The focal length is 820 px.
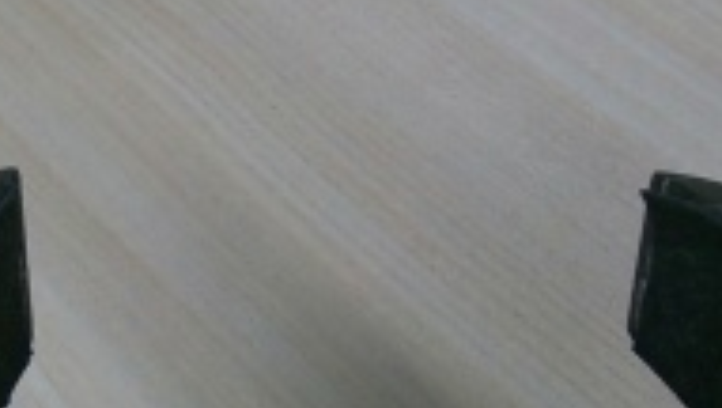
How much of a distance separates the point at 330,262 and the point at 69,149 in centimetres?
6.1

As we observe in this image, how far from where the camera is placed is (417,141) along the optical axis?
16.4 cm

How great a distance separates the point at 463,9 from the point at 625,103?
0.037 metres

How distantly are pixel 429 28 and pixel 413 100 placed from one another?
0.017m

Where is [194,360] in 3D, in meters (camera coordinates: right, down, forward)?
(-0.031, 0.029, 0.153)

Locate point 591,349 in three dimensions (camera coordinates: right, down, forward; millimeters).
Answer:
(40, 25, 151)

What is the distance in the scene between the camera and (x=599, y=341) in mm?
151

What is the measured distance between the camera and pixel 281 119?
6.58 inches

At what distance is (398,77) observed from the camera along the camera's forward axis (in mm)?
168

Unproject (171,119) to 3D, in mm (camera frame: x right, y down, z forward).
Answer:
(-40, -18, 168)

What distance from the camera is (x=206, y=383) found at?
152mm

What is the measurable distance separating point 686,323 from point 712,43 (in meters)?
0.093

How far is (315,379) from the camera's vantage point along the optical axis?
0.151 meters

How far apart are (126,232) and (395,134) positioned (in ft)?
0.187

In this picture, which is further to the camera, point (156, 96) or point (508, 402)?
point (156, 96)

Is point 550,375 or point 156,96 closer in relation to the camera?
point 550,375

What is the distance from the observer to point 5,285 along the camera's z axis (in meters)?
0.088

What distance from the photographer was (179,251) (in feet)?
0.524

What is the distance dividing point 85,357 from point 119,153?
0.138 feet

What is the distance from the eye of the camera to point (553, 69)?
0.548ft
